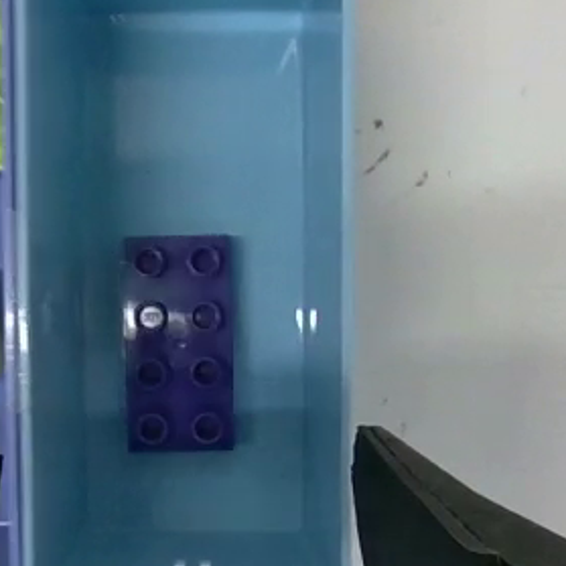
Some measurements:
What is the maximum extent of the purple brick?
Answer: around 0.063 meters
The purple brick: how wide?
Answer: Approximately 0.031 meters.
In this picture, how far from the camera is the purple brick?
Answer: 0.233 meters.
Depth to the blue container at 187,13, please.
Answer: Roughly 0.237 meters from the viewpoint.
